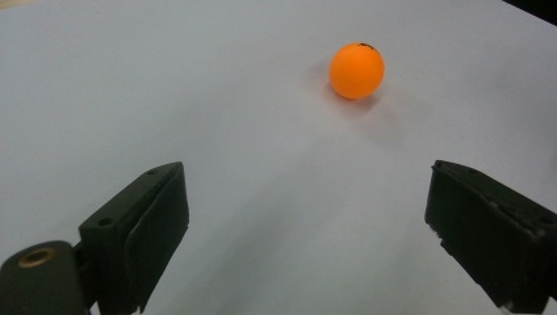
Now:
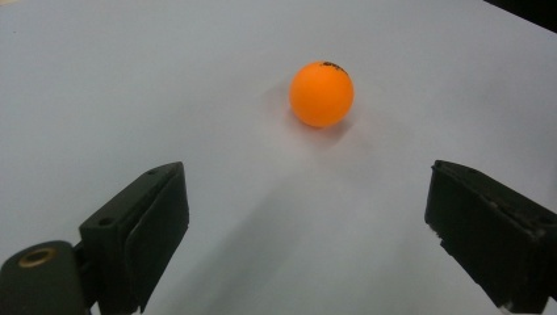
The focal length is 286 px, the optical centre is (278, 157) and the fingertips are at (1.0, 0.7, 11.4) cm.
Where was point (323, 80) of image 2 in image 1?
[360, 58]
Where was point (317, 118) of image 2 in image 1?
[352, 91]
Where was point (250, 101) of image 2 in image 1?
[292, 77]
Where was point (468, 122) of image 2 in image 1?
[481, 105]
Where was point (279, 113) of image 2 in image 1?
[317, 87]
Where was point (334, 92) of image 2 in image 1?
[368, 68]
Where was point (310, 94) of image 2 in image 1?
[348, 68]
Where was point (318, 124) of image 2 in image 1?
[352, 96]
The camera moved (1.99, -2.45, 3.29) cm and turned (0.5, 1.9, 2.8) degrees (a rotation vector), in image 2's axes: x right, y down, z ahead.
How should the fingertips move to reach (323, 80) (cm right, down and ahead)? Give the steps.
Match in image 1: (360, 58)
Lens distortion: small
With the camera's turn undone = (360, 58) rotated by (-0.5, -1.9, -2.8) degrees = (345, 58)
Shift in x = 345 - 323 = 22 px
Pixels from centre = 345 - 278 = 67 px
Depth = (focal length * move right - pixels from centre * move ahead) / shift = (286 * 1.99 - 67 * 3.29) / 22 = (569.14 - 220.43) / 22 = 348.71 / 22 = 15.9 cm
Right of the camera = (x - centre x) * depth / focal length = (323 - 278) * 15.9 / 286 = 2.5 cm
Down from the camera = (y - centre y) * depth / focal length = (80 - 157) * 15.9 / 286 = -4.3 cm
From the fingertips = (right, down, depth) - fingertips = (2.5, -4.3, 15.9) - (1.0, 0.7, 11.4) = (1.5, -5.0, 4.5) cm
Is that point where the fingertips would close? no
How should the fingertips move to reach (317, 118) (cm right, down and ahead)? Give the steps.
Match in image 1: (352, 91)
Lens distortion: small
With the camera's turn undone = (352, 91) rotated by (-0.5, -1.9, -2.8) degrees = (339, 91)
Shift in y = 91 - 118 = -27 px
Pixels from centre = 91 - 157 = -66 px
Depth = (focal length * move down - pixels from centre * move ahead) / shift = (286 * (-2.45) - (-66) * 3.29) / (-27) = (-700.7 - (-217.14)) / (-27) = -483.56 / (-27) = 17.9 cm
Right of the camera = (x - centre x) * depth / focal length = (317 - 278) * 17.9 / 286 = 2.4 cm
Down from the camera = (y - centre y) * depth / focal length = (118 - 157) * 17.9 / 286 = -2.4 cm
From the fingertips = (right, down, depth) - fingertips = (2.4, -2.4, 17.9) - (1.0, 0.7, 11.4) = (1.4, -3.1, 6.5) cm
Is that point where the fingertips would close? no
